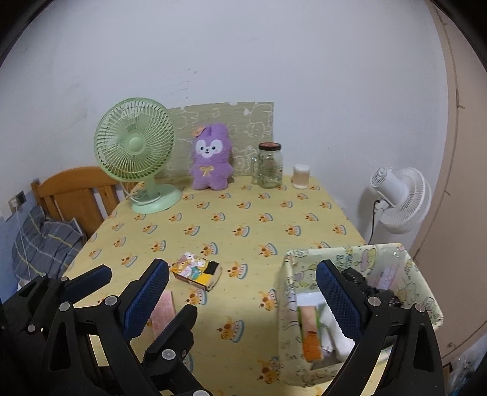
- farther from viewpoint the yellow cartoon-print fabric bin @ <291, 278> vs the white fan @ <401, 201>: The white fan
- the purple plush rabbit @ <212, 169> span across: 12 cm
